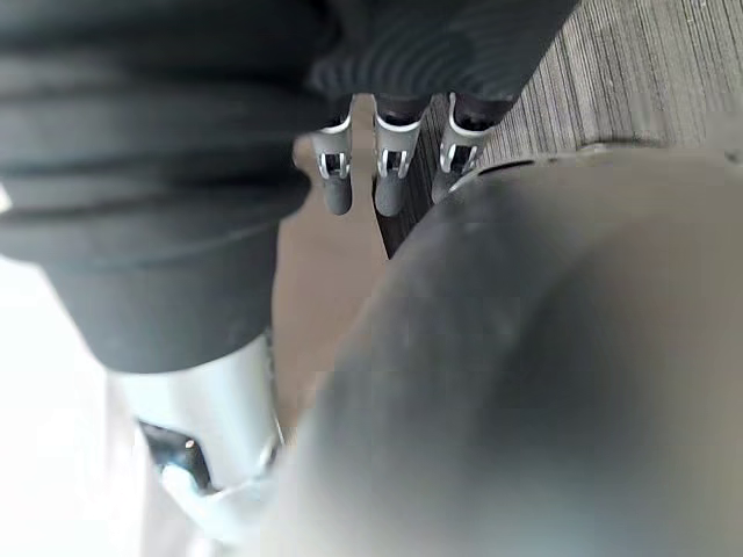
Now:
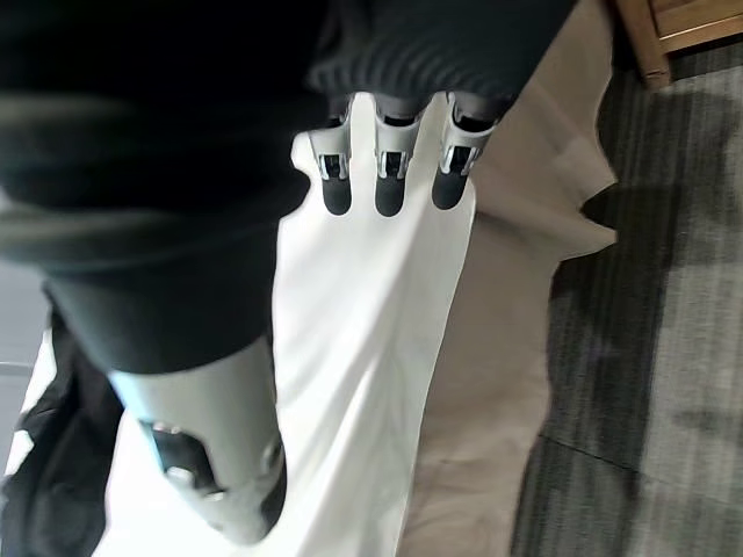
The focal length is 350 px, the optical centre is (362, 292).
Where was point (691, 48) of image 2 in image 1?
out of view
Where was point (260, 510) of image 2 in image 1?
on the gripper
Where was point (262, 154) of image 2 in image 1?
on the gripper
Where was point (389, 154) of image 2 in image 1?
on the gripper
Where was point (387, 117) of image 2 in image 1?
on the gripper
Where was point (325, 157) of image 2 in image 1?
on the gripper
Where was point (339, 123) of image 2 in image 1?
on the gripper
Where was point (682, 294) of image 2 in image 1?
hidden
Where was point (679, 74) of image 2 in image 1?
out of view
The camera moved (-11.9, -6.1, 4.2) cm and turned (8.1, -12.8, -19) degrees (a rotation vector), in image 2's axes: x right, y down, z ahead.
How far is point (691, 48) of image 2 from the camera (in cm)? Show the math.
Same point in image 1: out of view, so can't triangulate
Depth by eye ≈ 57.6 cm
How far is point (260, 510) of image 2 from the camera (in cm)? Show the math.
Same point in image 1: it moves with the camera, so can't triangulate
Depth by eye ≈ 7.6 cm
